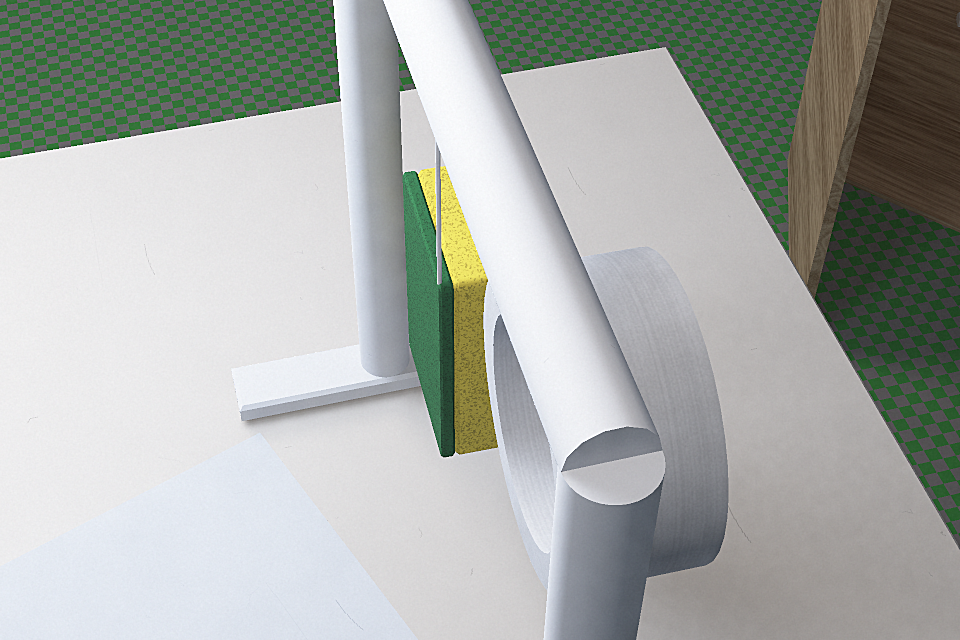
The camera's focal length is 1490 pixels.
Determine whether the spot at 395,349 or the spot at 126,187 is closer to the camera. The spot at 395,349
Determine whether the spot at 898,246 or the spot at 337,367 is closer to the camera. The spot at 337,367
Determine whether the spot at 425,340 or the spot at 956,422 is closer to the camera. The spot at 425,340
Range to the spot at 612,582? ~38.1 cm
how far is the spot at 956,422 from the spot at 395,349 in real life ~138.3 cm
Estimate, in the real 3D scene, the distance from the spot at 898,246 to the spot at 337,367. ~157.2 cm
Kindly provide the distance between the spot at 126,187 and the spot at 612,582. ~59.0 cm
